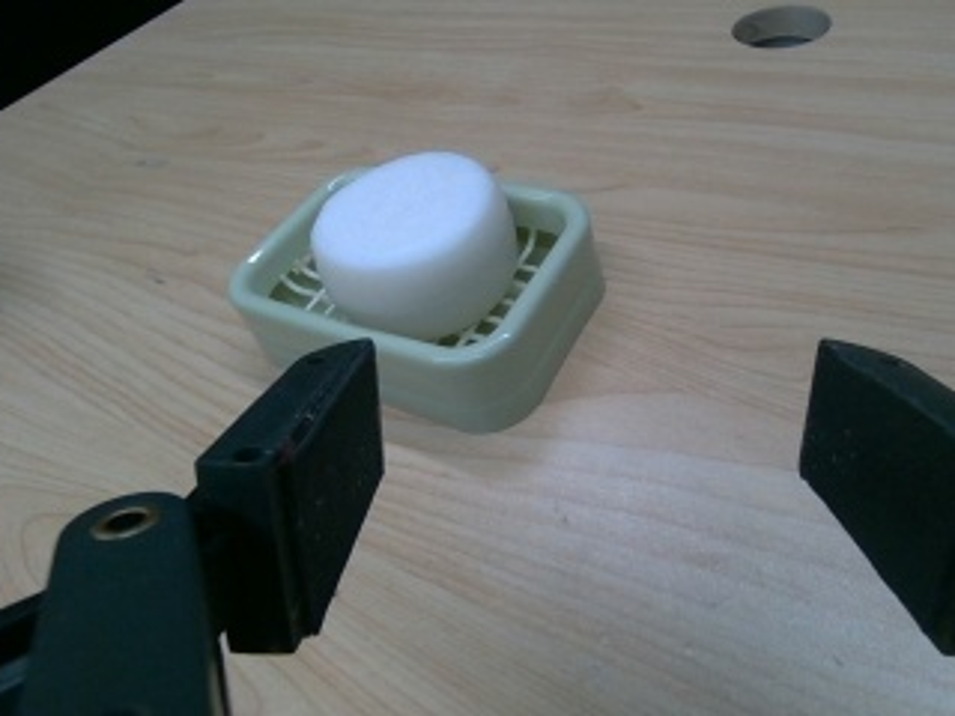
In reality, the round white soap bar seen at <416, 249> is 6cm wide.
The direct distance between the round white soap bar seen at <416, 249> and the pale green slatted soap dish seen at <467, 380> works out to 4cm.
